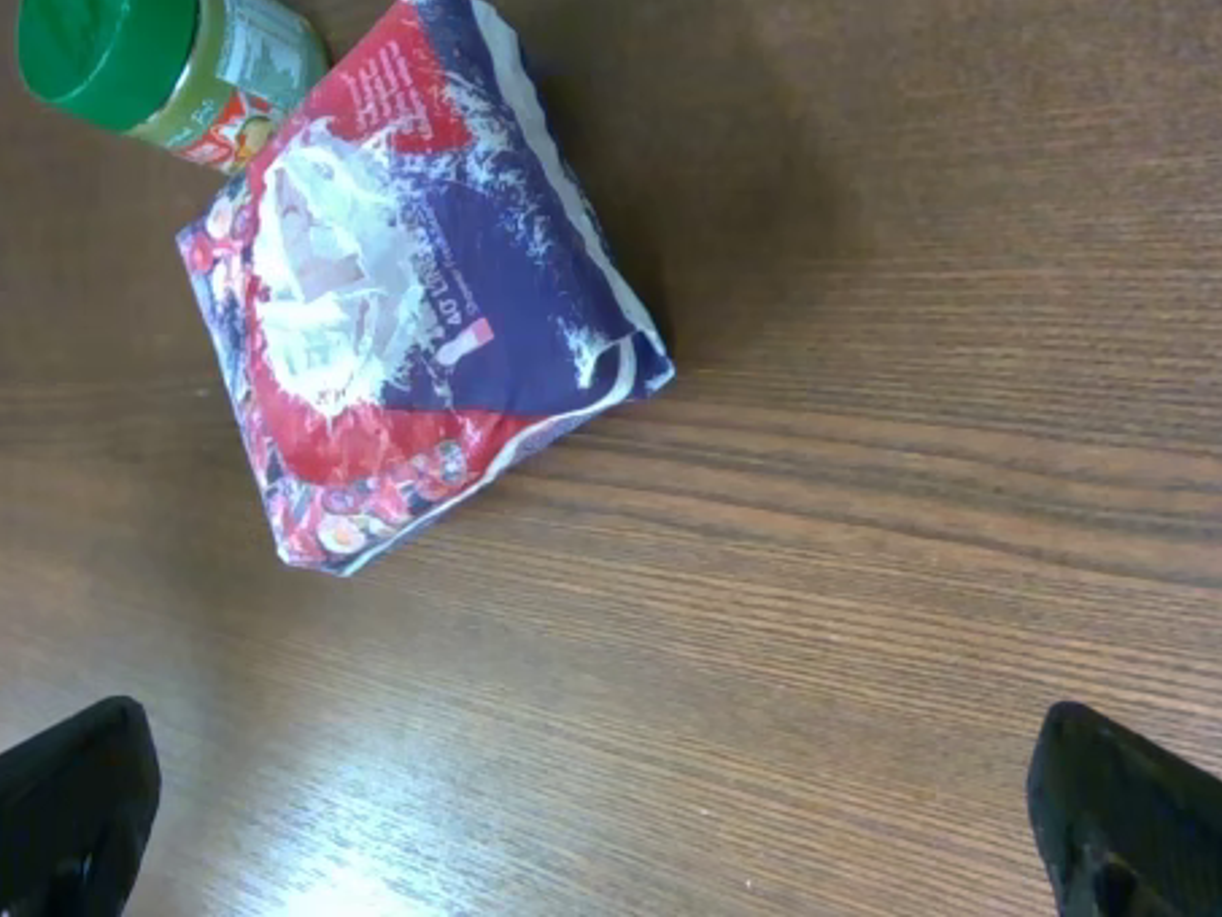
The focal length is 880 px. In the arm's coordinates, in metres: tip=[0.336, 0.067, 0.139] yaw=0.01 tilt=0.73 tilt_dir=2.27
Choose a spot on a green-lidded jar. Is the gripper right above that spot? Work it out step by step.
Green-lidded jar: at (163, 49)
Spot straight below the gripper: (871, 622)
Error right in the picture ≈ -0.196 m
Error up in the picture ≈ 0.173 m
Picture right, in the arm's axes = (cos(yaw), sin(yaw)) = (cos(0.01), sin(0.01)) = (1.000, 0.010)
Picture up, in the arm's axes = (-sin(yaw), cos(yaw)) = (-0.010, 1.000)
Move = error right * picture right + error up * picture up = -0.196 * (1.000, 0.010) + 0.173 * (-0.010, 1.000) = (-0.198, 0.171) m
Target = tip + move = (0.336, 0.067) + (-0.198, 0.171) = (0.138, 0.238) m
Distance to move = sqrt((-0.198)^2 + 0.171^2) = 0.262 m
Lined up (within 0.02 m)? 0.262 >= 0.02, so no
